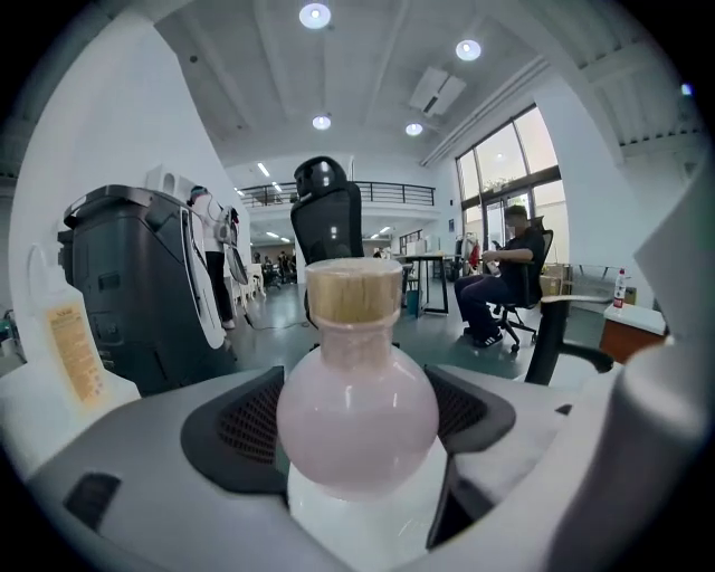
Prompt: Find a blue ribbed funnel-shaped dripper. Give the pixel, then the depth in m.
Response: I'd need a view that shows the blue ribbed funnel-shaped dripper, and this one doesn't.

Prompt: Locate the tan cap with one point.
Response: (352, 292)

